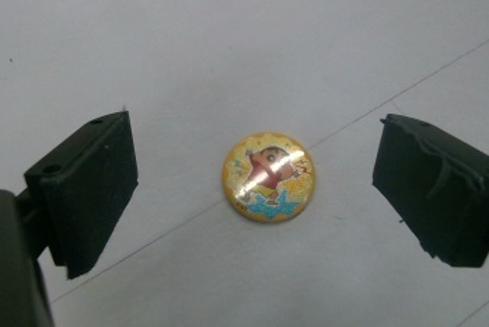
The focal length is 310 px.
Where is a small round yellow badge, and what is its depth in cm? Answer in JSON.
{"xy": [269, 173], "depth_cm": 14.1}
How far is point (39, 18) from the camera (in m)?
0.202
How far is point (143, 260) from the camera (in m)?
0.134
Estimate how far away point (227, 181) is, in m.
0.142
